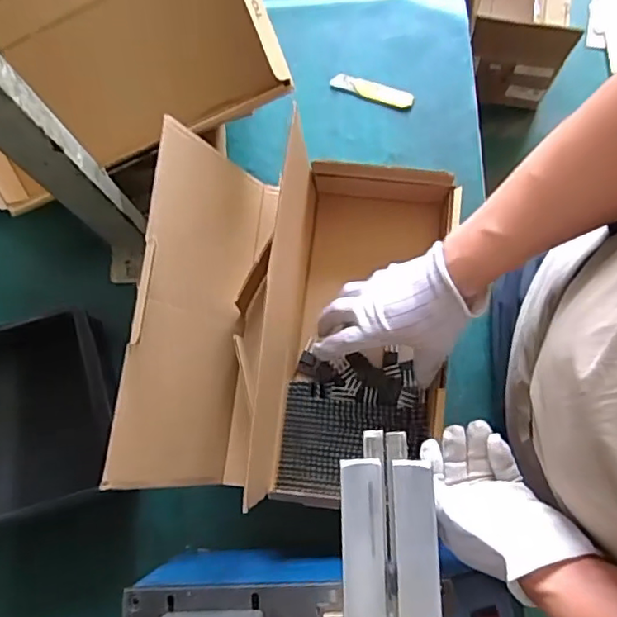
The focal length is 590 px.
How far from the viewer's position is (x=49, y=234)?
0.737m

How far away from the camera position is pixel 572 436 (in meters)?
0.375

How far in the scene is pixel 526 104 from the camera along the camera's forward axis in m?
1.510

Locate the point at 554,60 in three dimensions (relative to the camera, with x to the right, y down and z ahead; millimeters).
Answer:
(549, -552, 1310)

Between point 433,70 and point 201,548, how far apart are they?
2.121 ft

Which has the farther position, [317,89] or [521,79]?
[521,79]

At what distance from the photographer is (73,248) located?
0.736 meters

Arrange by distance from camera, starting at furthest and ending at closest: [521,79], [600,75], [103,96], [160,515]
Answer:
[600,75] → [521,79] → [103,96] → [160,515]

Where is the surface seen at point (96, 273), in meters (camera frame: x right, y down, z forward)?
(-0.258, -0.042, 0.725)

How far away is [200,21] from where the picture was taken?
0.719m

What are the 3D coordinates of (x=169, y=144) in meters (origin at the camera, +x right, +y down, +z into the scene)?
(-0.125, -0.147, 0.538)

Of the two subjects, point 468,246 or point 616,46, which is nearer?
point 468,246

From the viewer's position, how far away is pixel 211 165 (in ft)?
1.907

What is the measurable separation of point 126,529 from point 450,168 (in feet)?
1.855

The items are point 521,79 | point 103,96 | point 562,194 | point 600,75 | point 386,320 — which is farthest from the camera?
point 600,75

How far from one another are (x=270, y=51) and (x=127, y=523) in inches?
19.94

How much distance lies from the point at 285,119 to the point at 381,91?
0.416ft

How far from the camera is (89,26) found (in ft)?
2.092

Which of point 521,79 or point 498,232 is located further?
point 521,79

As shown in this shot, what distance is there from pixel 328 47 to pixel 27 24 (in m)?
0.351

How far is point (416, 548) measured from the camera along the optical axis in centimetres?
34.5

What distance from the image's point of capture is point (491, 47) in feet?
4.172

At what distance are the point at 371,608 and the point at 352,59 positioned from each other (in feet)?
2.147
